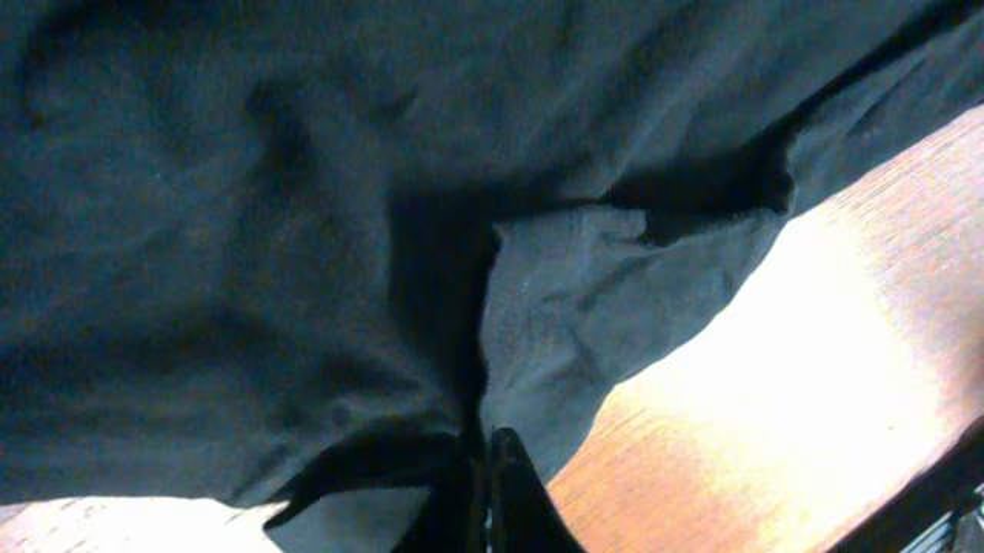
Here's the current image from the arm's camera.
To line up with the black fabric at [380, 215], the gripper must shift left.
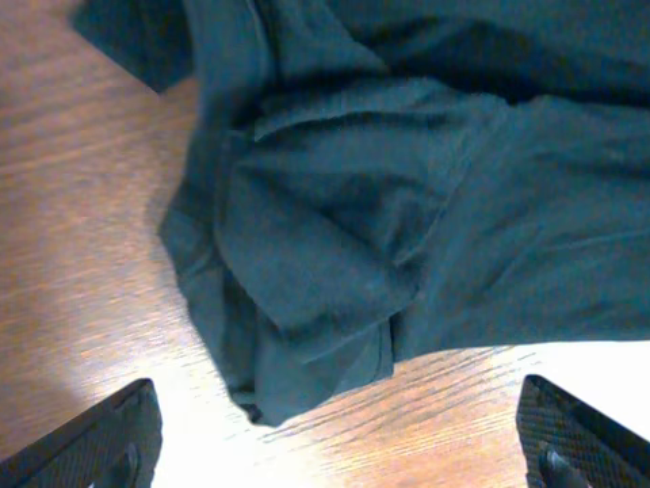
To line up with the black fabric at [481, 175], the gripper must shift right.
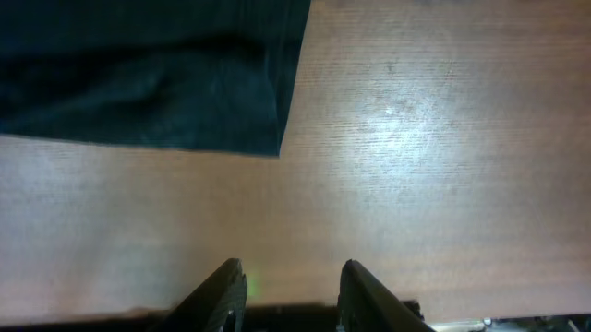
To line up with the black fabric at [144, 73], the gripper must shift left.
